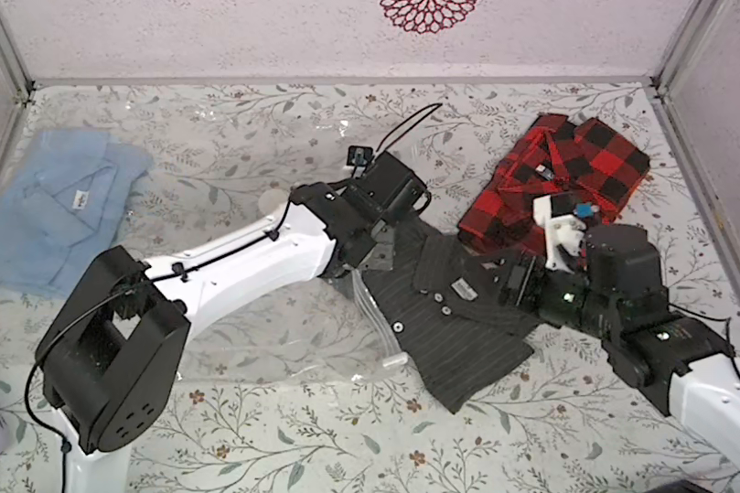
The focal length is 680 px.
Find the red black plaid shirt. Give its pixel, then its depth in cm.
(591, 154), 108.9 cm
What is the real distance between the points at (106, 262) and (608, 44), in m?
1.031
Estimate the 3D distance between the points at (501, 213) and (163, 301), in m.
0.673
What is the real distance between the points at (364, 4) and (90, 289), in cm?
78.3
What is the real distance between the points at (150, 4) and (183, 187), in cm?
32.1
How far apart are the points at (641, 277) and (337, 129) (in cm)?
59.5
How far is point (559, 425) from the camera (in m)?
0.858
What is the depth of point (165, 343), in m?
0.472
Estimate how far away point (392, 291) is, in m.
0.922
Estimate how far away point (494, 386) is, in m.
0.881
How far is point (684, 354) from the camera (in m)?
0.589
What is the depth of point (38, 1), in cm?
113.2
